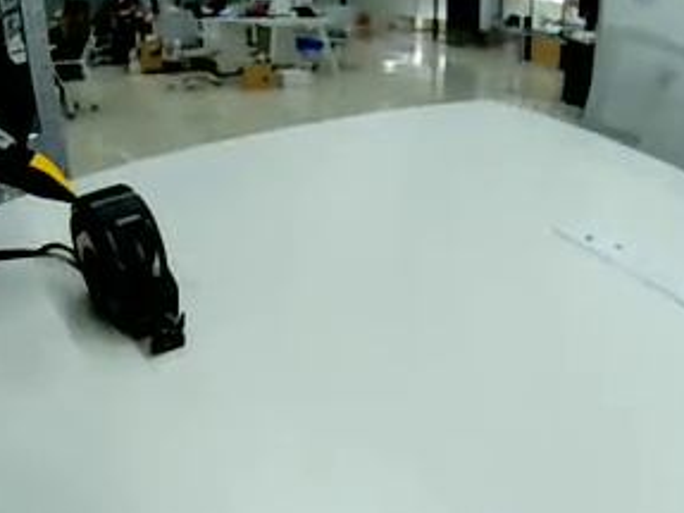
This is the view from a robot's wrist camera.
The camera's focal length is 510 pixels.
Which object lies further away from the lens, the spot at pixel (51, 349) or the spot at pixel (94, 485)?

the spot at pixel (51, 349)

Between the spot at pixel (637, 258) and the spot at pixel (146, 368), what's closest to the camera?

the spot at pixel (146, 368)

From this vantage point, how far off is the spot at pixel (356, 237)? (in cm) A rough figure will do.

46 centimetres

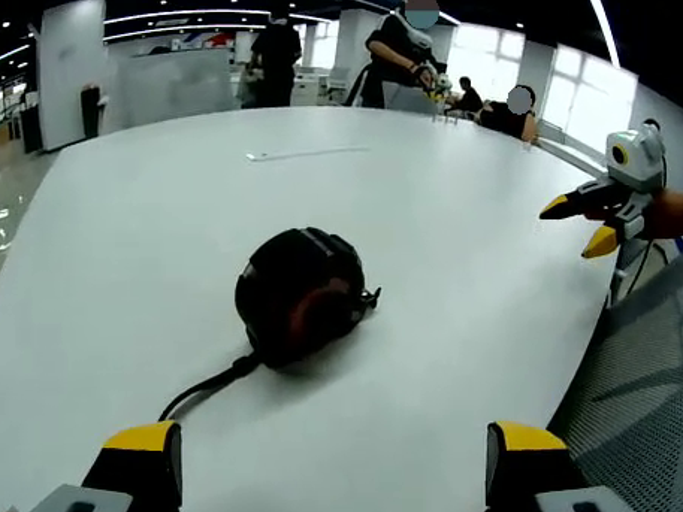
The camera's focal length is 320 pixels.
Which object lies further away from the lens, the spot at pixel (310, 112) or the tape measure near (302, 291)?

the spot at pixel (310, 112)

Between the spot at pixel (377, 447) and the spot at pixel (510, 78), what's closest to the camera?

the spot at pixel (377, 447)

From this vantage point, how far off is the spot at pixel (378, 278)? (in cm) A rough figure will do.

31 centimetres

